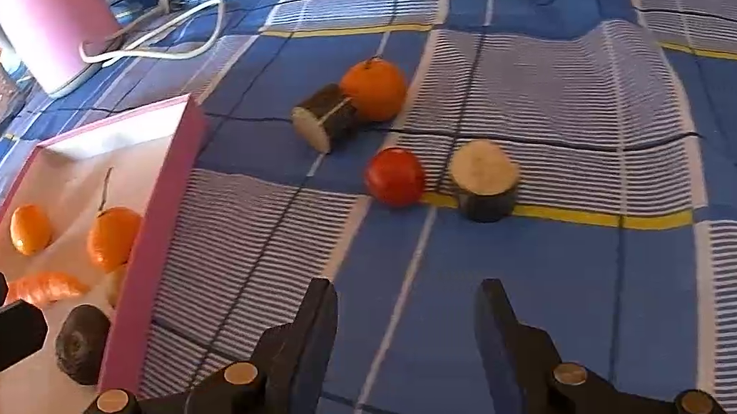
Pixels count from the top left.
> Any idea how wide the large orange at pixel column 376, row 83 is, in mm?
35 millimetres.
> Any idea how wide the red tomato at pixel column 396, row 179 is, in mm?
30 millimetres.
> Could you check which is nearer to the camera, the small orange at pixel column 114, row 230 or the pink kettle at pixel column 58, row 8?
The small orange.
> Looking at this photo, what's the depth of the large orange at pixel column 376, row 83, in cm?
25.5 centimetres.
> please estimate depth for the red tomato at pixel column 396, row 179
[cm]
21.5 centimetres.
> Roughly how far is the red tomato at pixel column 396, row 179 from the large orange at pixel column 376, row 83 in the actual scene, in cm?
7.0 centimetres.
